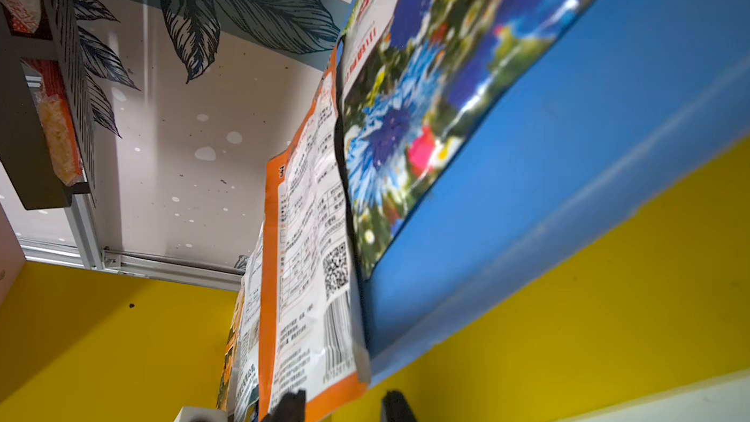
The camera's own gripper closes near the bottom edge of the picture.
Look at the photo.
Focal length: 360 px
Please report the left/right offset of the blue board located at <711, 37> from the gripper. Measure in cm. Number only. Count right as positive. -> +4
